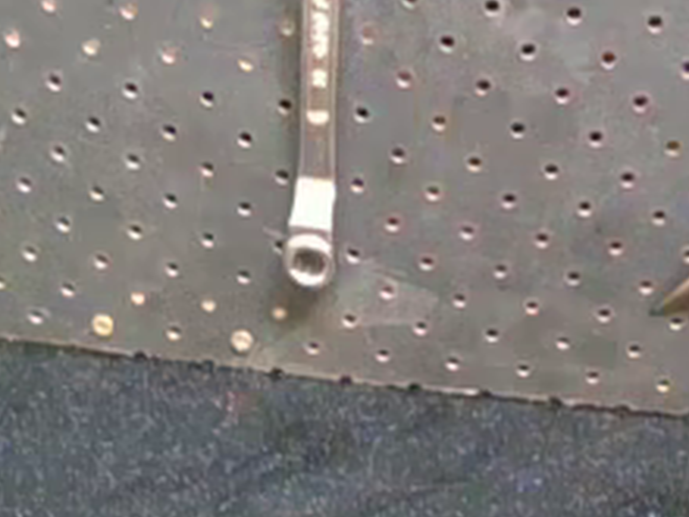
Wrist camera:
* **depth at the spot at pixel x=430, y=449:** 354 millimeters
* **the spot at pixel x=283, y=161 camera depth:** 352 millimeters
* **the spot at pixel x=371, y=258 depth value:** 363 millimeters
* **the spot at pixel x=621, y=305 distance from lens:** 356 millimeters
* **measured distance the spot at pixel x=108, y=377 to the spot at pixel x=621, y=305:** 190 millimeters
* **the spot at pixel x=283, y=161 distance from the spot at pixel x=248, y=173:** 13 millimeters
* **the spot at pixel x=108, y=377 camera range:** 385 millimeters
